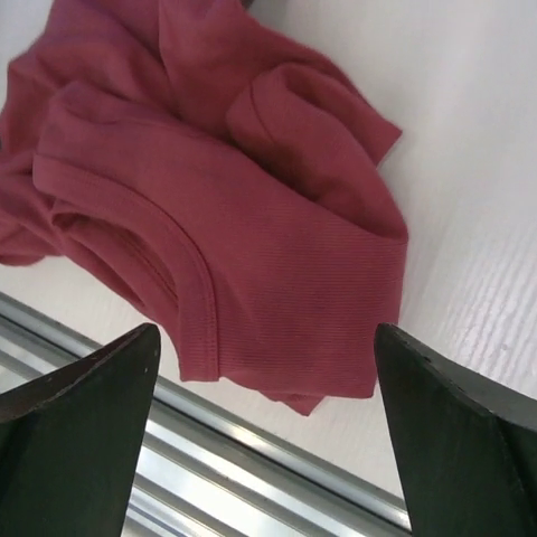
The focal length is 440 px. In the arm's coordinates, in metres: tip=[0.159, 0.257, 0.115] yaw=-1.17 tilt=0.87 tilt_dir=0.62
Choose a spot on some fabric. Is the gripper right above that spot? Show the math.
Fabric: pixel (191, 156)
Spot straight below the gripper: (304, 308)
Gap right in the picture ~ -0.060 m
Gap up in the picture ~ 0.077 m
Picture right, in the arm's axes = (cos(yaw), sin(yaw)) = (cos(-1.17), sin(-1.17)) = (0.390, -0.921)
Picture up, in the arm's axes = (-sin(yaw), cos(yaw)) = (0.921, 0.390)
Move = gap right * picture right + gap up * picture up = -0.060 * (0.390, -0.921) + 0.077 * (0.921, 0.390) = (0.048, 0.085) m
Goal = tip + move = (0.159, 0.257) + (0.048, 0.085) = (0.207, 0.342) m
Distance to move = sqrt(0.048**2 + 0.085**2) = 0.098 m
Lined up (within 0.02 m)? 0.098 >= 0.02, so no
